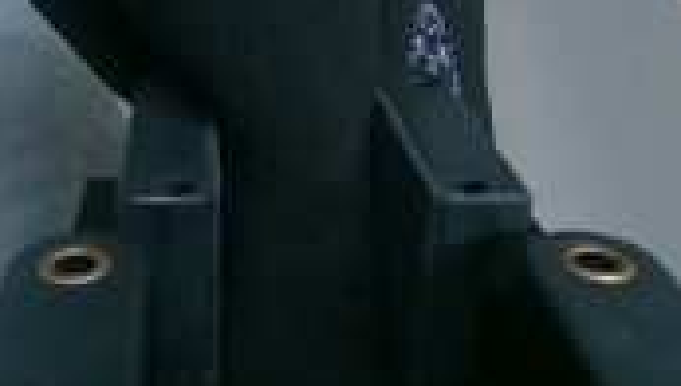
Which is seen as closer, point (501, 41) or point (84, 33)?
point (84, 33)

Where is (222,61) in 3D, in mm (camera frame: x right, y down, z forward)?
(-14, -15, 96)

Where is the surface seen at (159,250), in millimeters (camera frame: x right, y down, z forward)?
(-18, 6, 82)

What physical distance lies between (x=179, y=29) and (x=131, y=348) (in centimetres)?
4.4

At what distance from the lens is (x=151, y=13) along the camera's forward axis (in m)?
0.098

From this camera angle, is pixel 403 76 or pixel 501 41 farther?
pixel 501 41

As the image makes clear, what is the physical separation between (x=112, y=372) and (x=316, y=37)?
49 millimetres

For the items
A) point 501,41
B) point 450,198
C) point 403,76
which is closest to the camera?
point 450,198

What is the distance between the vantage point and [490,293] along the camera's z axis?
0.086m

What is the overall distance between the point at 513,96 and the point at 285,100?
0.113 metres

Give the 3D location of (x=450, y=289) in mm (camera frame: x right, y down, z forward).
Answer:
(10, 9, 87)

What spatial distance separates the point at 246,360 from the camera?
0.092 metres

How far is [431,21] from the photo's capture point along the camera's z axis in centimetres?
11.9

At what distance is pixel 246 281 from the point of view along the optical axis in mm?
93

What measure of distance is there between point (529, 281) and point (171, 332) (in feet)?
0.114

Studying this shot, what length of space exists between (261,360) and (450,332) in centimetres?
2.0

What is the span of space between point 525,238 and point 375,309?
0.75 inches

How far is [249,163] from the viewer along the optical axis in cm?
9.6

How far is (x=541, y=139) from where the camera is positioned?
7.70 inches

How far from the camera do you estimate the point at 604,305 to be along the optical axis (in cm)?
7.5

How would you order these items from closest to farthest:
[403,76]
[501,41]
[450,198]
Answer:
[450,198] → [403,76] → [501,41]

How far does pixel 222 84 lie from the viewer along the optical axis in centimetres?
9.7
